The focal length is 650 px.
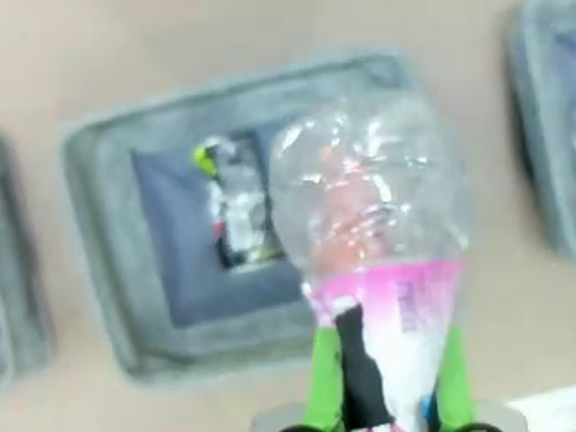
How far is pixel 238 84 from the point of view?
1.578 feet

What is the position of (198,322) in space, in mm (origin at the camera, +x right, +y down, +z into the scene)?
(-80, 94, 573)

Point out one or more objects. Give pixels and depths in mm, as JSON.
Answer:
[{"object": "crushed pink-labelled bottle", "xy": [368, 207], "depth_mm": 130}]

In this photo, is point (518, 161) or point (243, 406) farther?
point (243, 406)

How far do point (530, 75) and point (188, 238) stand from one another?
0.314 meters

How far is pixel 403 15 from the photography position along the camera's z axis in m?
0.530

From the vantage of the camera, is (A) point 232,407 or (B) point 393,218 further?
(A) point 232,407

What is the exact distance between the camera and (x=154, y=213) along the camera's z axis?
564mm

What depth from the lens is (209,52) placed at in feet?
1.806

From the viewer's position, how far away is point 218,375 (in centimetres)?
50.5

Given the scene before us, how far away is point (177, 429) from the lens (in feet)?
1.951

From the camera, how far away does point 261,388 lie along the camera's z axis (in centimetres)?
58.2

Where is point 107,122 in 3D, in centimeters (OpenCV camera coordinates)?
(-14.2, -7.3, 49.8)

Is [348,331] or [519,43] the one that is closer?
[348,331]

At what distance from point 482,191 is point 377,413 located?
0.448m

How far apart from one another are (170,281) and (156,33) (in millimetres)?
218

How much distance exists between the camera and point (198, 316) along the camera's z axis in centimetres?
57.3

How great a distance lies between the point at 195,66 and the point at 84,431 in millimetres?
364
